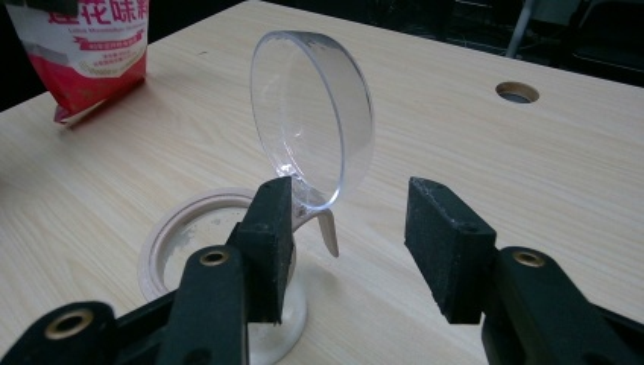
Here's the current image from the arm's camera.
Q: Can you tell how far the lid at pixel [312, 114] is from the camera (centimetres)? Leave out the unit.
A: 17.0
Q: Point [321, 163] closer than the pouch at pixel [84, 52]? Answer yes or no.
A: Yes.
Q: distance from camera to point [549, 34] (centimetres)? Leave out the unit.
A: 157.4
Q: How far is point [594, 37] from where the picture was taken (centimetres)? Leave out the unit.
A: 92.0
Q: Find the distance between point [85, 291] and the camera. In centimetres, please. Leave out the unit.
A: 25.6
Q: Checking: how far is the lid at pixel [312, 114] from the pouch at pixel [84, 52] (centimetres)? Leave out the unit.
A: 32.5
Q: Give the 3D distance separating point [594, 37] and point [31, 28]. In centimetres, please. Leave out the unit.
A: 123.6
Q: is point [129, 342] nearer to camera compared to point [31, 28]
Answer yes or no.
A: Yes.
